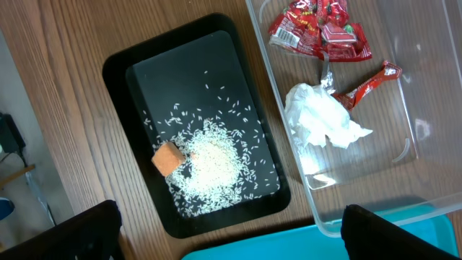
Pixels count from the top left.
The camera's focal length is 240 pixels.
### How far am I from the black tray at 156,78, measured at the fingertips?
28.8 cm

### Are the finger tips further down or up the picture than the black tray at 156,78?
down

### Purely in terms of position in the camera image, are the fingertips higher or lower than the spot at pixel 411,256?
higher

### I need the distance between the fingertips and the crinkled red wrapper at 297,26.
27.7 cm

